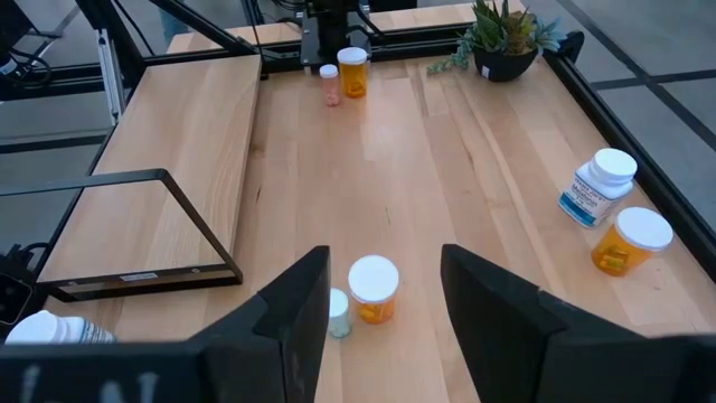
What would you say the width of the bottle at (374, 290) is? 4.2 centimetres.
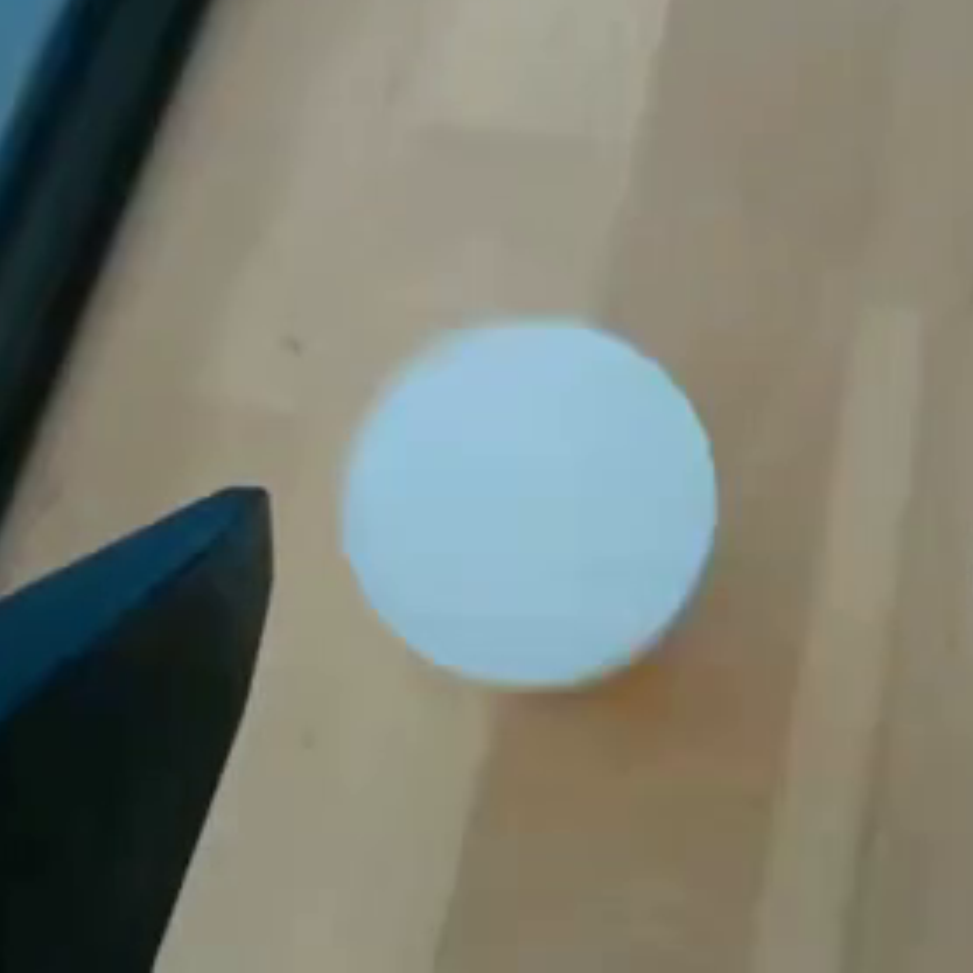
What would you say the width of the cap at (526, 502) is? 4.4 centimetres.
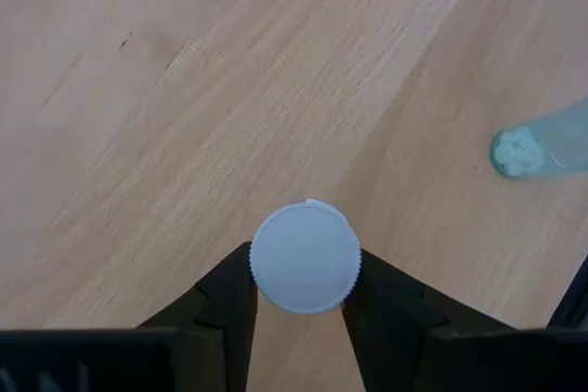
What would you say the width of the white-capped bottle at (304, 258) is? 2.7 centimetres.
